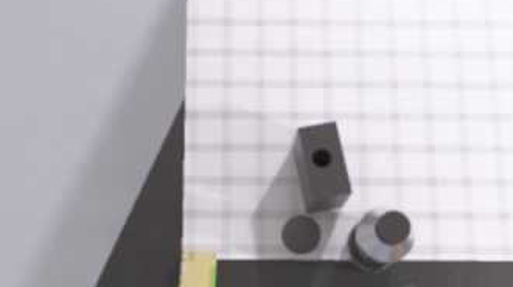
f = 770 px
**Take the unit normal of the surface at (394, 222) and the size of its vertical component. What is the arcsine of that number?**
Approx. 90°

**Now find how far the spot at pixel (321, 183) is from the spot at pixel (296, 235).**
Approx. 0.058m

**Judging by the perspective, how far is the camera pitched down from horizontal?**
Approx. 73°

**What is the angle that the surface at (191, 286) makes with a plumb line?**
Approx. 90°

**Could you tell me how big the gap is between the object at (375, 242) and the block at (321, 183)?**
Approx. 0.023m

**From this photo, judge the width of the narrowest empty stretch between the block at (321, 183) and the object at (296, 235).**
Approx. 0.006m

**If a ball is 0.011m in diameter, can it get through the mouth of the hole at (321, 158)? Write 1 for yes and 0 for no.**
1

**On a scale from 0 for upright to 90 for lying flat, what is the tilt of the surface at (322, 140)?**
Approx. 89°

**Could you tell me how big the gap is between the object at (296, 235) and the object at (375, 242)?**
Approx. 0.028m

